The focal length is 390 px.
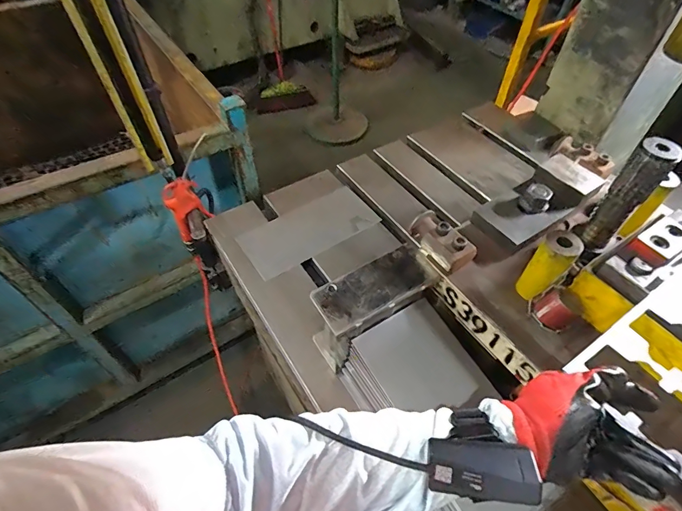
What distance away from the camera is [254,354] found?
1.694 m

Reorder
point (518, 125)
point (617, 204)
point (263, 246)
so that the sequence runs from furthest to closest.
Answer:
point (518, 125) > point (263, 246) > point (617, 204)

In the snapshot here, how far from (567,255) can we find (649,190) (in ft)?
0.374

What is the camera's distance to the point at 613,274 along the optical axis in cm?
42.9

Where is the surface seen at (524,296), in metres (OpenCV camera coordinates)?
(0.229, 0.051, 0.492)

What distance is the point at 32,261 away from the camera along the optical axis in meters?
0.929

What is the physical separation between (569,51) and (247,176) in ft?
2.635

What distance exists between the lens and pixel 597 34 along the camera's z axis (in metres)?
0.781

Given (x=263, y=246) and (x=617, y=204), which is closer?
(x=617, y=204)

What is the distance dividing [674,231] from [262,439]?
49.4cm

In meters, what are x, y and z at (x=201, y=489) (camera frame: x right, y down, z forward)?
(-0.093, 0.155, 0.261)

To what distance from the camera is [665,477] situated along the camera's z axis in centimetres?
28.6

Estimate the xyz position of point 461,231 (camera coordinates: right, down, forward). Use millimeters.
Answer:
(181, -36, 591)

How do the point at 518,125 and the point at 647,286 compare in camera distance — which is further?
the point at 518,125

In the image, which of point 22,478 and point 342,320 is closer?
point 22,478

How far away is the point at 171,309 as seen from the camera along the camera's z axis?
1.288 m

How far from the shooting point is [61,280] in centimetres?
100.8

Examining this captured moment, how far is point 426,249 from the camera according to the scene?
0.545 metres

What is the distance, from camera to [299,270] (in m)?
0.705

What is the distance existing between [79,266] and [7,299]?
16.7cm

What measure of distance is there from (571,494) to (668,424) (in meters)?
0.154

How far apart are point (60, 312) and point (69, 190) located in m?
0.389

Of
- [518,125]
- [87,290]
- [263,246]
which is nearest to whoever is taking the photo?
[263,246]
